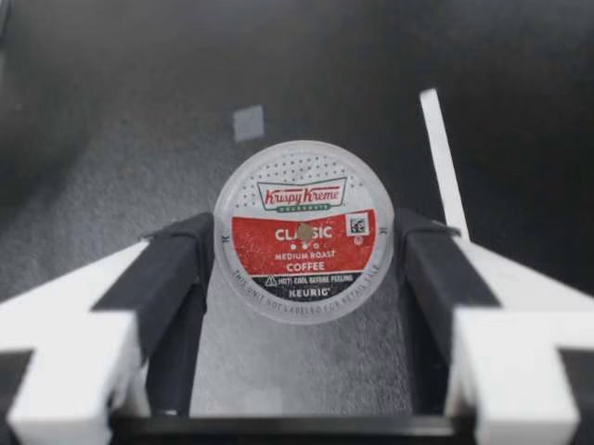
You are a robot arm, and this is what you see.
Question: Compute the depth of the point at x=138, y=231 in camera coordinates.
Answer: 34.8 cm

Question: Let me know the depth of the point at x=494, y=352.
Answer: 6.2 cm

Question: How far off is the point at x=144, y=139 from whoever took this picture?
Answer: 37.6 cm

